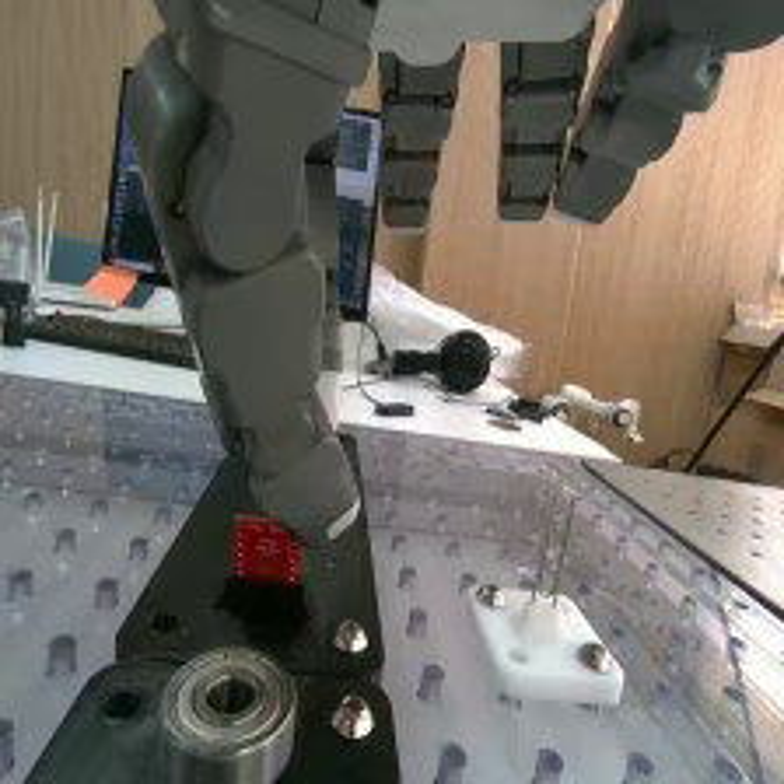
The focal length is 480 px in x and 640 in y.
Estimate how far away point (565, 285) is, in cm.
267.8
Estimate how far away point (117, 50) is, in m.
2.436
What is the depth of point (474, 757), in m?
0.117
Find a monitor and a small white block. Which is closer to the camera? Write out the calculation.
Monitor: pixel (131, 239), depth ≈ 96.8 cm
Small white block: pixel (533, 645), depth ≈ 14.7 cm
Compare the depths: 14.7 < 96.8
Closer to the camera: small white block
